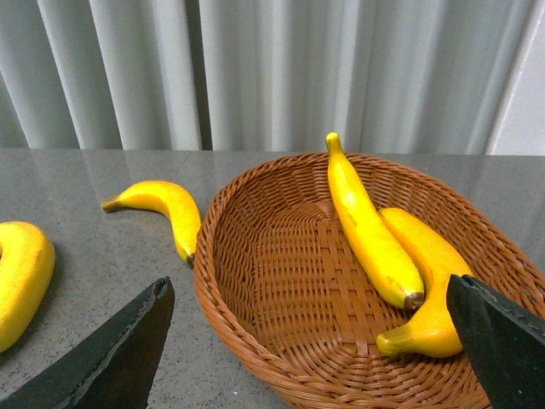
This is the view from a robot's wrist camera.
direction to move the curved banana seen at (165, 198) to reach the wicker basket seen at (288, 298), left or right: right
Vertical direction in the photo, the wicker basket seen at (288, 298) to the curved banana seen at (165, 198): up.
